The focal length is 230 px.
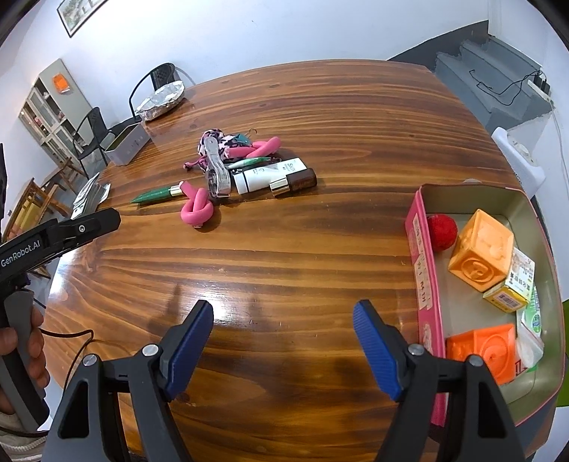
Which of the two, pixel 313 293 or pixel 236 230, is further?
pixel 236 230

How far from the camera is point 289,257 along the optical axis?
25.0cm

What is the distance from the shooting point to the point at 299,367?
0.611 feet

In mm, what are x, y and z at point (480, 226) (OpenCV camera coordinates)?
(190, -8, 164)

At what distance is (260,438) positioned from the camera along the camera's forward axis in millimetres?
151

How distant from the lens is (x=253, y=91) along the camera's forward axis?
51.7 centimetres

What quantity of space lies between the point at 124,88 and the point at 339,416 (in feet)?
10.083

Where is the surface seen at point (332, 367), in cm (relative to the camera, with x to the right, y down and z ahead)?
(4.4, 12.4, 18.0)

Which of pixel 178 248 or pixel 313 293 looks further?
pixel 178 248

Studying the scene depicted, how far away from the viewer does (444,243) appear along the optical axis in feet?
0.614

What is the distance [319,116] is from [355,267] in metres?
0.297

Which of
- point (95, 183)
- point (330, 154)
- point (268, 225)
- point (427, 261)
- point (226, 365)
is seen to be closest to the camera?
point (427, 261)

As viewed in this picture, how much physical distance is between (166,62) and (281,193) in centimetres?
231.3

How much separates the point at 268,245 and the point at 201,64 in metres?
2.165

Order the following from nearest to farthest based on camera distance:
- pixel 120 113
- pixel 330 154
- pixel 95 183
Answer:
pixel 330 154 → pixel 95 183 → pixel 120 113

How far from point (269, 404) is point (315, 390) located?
0.047m

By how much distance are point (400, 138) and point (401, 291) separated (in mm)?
254

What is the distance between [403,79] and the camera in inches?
17.69

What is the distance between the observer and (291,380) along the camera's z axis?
18.1 cm

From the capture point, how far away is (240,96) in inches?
20.20

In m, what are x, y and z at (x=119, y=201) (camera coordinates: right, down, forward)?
(-0.349, -0.067, 0.395)

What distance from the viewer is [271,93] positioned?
1.590 ft

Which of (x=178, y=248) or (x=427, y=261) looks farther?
(x=178, y=248)
